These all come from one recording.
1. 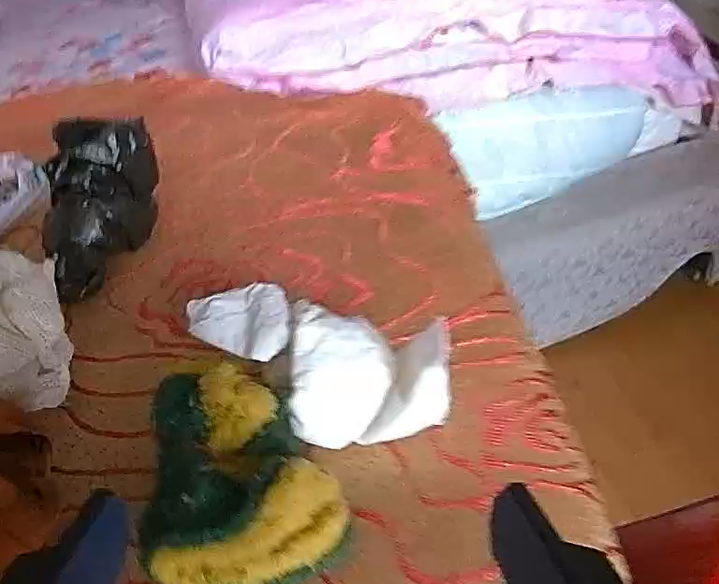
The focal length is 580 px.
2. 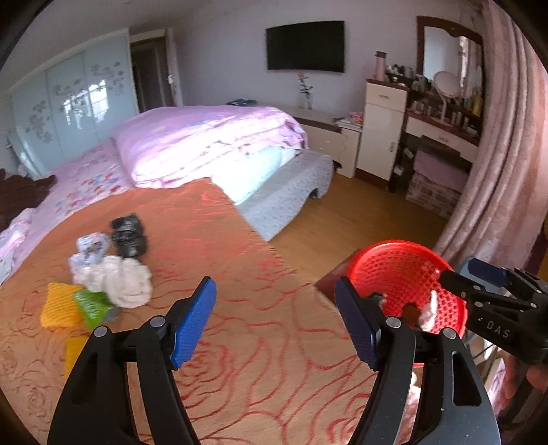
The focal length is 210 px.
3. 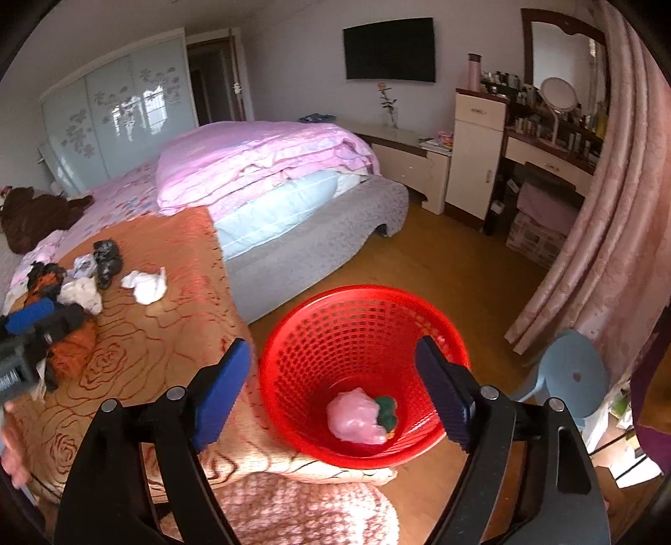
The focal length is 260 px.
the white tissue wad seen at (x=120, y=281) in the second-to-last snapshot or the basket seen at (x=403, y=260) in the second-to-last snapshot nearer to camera The white tissue wad is the nearer one.
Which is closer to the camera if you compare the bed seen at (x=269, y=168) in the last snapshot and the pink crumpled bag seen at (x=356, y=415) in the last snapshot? the pink crumpled bag
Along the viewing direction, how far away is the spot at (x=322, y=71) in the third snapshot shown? Roughly 201.2 centimeters from the viewpoint.
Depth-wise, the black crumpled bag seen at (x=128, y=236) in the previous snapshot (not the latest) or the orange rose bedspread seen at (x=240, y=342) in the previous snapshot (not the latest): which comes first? Pretty sure it's the orange rose bedspread.
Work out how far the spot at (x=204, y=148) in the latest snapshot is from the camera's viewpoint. Maybe 88.1 centimeters.
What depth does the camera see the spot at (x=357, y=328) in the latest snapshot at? Its depth is about 33.1 centimeters.
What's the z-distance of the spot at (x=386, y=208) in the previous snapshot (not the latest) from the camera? 124.3 centimeters or so.
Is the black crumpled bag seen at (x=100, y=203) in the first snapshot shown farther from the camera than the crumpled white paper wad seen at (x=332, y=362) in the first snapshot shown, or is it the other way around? It's the black crumpled bag.
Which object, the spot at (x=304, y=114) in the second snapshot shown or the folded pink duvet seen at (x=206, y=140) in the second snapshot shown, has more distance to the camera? The farther one is the spot at (x=304, y=114) in the second snapshot shown.
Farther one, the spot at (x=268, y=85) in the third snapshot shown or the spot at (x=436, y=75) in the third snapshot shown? Probably the spot at (x=268, y=85) in the third snapshot shown.
